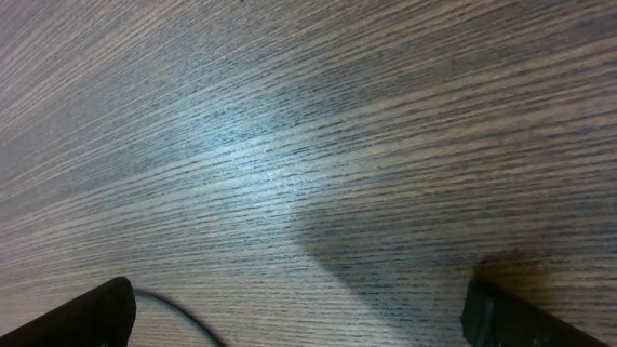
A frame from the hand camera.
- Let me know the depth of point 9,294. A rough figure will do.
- 25 centimetres
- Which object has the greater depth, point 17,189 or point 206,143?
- point 17,189
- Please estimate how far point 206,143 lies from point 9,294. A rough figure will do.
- 23 centimetres
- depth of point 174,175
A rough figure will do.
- 15 centimetres
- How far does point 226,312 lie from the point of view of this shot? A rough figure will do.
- 15 centimetres
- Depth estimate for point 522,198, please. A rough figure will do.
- 9 centimetres
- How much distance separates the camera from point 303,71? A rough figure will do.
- 12 centimetres
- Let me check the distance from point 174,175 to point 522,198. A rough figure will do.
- 13 centimetres
